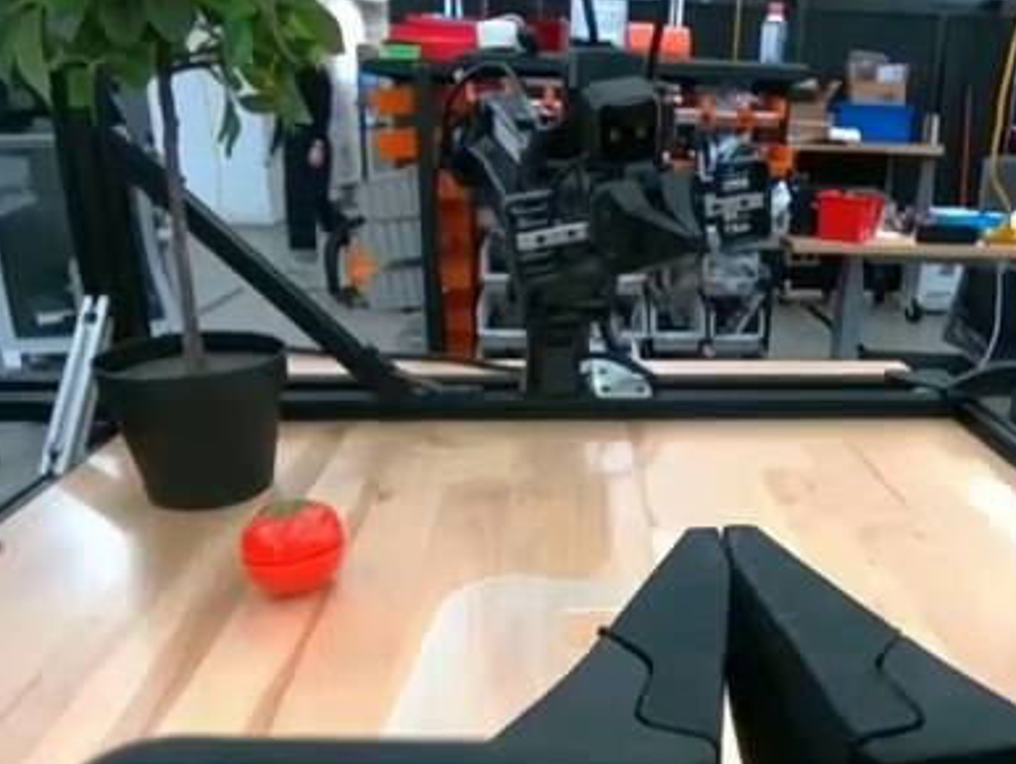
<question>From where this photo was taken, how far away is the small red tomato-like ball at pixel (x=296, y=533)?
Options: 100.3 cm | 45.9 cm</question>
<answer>45.9 cm</answer>
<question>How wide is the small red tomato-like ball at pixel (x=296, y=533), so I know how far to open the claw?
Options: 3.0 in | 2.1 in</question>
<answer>2.1 in</answer>
